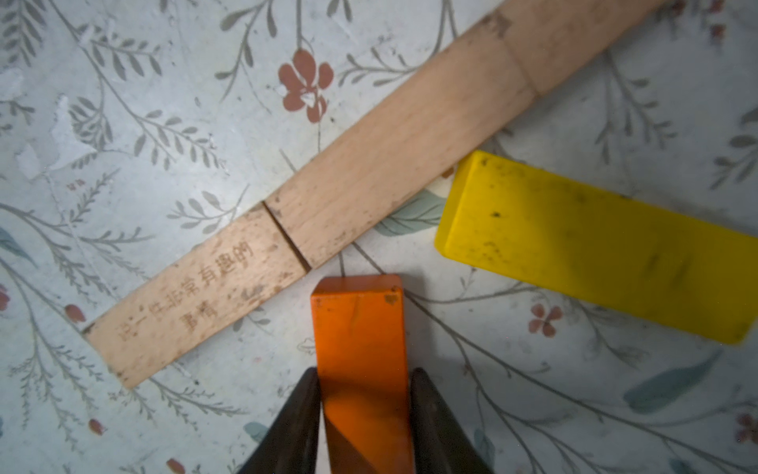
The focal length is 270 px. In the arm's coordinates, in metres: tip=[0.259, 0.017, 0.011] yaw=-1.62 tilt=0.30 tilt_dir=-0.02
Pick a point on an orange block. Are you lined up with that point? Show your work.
Orange block: at (356, 324)
Where the gripper would land: (368, 384)
Gap right in the image ≈ -0.004 m
Gap up in the image ≈ 0.026 m
Image right, in the arm's axes = (cos(yaw), sin(yaw)) = (cos(-1.62), sin(-1.62)) = (-0.049, -0.999)
Image up, in the arm's axes = (-sin(yaw), cos(yaw)) = (0.999, -0.049)
Move = gap right × image right + gap up × image up = -0.004 × (-0.049, -0.999) + 0.026 × (0.999, -0.049) = (0.026, 0.003) m
Target = tip + move = (0.259, 0.017) + (0.026, 0.003) = (0.285, 0.020) m
Distance to move = √(0.026² + 0.003²) = 0.026 m
Lined up (within 0.02 m)? 0.026 ≥ 0.02, so no
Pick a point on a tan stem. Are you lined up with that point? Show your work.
Tan stem: at (369, 164)
Where the gripper would land: (368, 384)
Gap right in the image ≈ 0.000 m
Gap up in the image ≈ 0.071 m
Image right, in the arm's axes = (cos(yaw), sin(yaw)) = (cos(-1.62), sin(-1.62)) = (-0.049, -0.999)
Image up, in the arm's axes = (-sin(yaw), cos(yaw)) = (0.999, -0.049)
Move = gap right × image right + gap up × image up = 0.000 × (-0.049, -0.999) + 0.071 × (0.999, -0.049) = (0.071, -0.003) m
Target = tip + move = (0.259, 0.017) + (0.071, -0.003) = (0.330, 0.014) m
Distance to move = √(0.071² + (-0.003)²) = 0.071 m
Lined up (within 0.02 m)? 0.071 ≥ 0.02, so no
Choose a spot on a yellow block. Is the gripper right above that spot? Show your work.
Yellow block: at (594, 246)
Where the gripper would land: (368, 384)
Gap right in the image ≈ 0.064 m
Gap up in the image ≈ 0.050 m
Image right, in the arm's axes = (cos(yaw), sin(yaw)) = (cos(-1.62), sin(-1.62)) = (-0.049, -0.999)
Image up, in the arm's axes = (-sin(yaw), cos(yaw)) = (0.999, -0.049)
Move = gap right × image right + gap up × image up = 0.064 × (-0.049, -0.999) + 0.050 × (0.999, -0.049) = (0.047, -0.066) m
Target = tip + move = (0.259, 0.017) + (0.047, -0.066) = (0.306, -0.049) m
Distance to move = √(0.047² + (-0.066)²) = 0.081 m
Lined up (within 0.02 m)? 0.081 ≥ 0.02, so no
